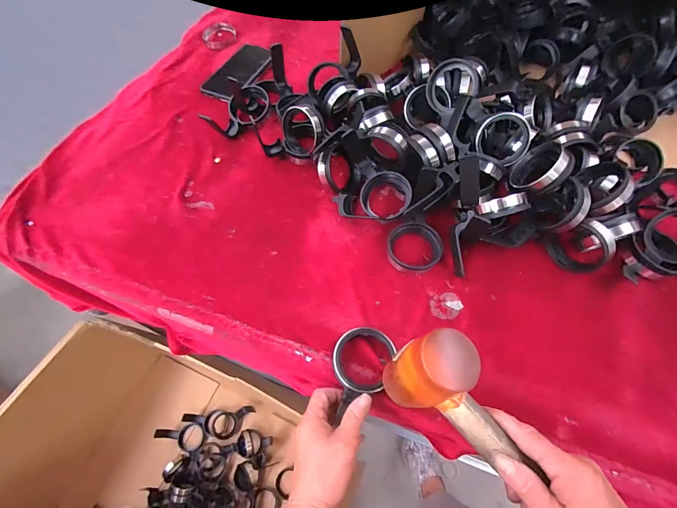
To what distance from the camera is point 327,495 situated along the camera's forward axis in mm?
278

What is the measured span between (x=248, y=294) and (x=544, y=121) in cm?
57.0

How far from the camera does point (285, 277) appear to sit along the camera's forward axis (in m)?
0.420

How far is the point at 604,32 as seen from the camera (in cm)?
62.1

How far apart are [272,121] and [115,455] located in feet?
3.395

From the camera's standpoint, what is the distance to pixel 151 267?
1.349ft

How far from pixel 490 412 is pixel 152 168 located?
1.784 feet

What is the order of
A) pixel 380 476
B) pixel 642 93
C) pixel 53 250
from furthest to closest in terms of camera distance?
1. pixel 380 476
2. pixel 642 93
3. pixel 53 250

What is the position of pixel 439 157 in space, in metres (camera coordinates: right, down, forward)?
(0.138, -0.131, 0.436)

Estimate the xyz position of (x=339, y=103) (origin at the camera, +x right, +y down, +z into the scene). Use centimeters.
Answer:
(0.1, -24.7, 52.6)

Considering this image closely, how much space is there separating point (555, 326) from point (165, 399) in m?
1.107

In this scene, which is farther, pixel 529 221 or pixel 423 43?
pixel 423 43

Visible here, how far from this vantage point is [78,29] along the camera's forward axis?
1.245 metres

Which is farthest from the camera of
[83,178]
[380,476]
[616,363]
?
[380,476]

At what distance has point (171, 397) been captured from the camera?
1.043 meters

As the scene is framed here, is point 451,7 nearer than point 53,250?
No

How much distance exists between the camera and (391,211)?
0.477 m

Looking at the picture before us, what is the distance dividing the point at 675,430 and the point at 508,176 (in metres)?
0.338

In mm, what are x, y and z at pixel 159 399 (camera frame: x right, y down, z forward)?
(-569, 460, 1018)

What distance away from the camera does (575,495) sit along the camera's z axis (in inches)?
8.90

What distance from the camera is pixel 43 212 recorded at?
44.5cm

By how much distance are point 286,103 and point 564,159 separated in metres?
0.427

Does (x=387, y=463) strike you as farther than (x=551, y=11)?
Yes
